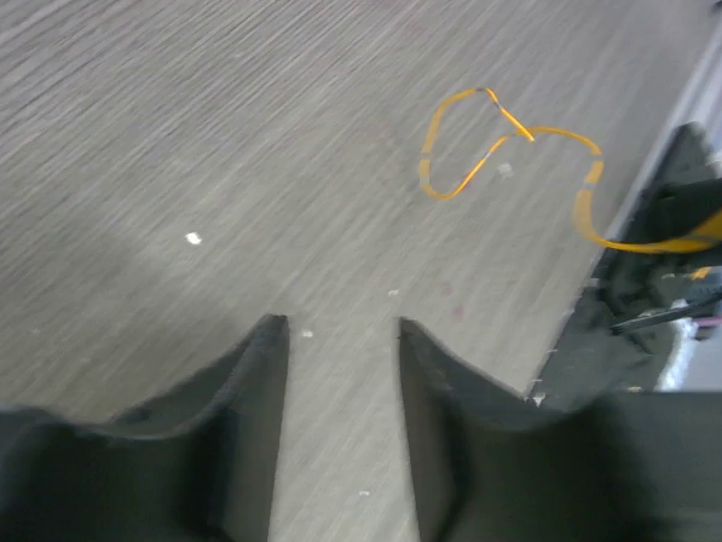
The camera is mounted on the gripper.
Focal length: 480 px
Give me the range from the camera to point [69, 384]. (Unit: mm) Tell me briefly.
Looks like 158 mm.
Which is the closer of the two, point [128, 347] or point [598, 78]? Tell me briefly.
That's point [128, 347].
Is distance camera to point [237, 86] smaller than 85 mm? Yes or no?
no
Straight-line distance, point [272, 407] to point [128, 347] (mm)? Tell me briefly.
Around 85 mm.
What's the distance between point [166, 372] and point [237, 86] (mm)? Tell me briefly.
Looks like 120 mm.
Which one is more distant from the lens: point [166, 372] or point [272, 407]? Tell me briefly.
Point [166, 372] is further.
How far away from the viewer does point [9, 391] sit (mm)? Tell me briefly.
It's 149 mm away.
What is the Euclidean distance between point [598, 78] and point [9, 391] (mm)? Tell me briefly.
Looks like 386 mm.
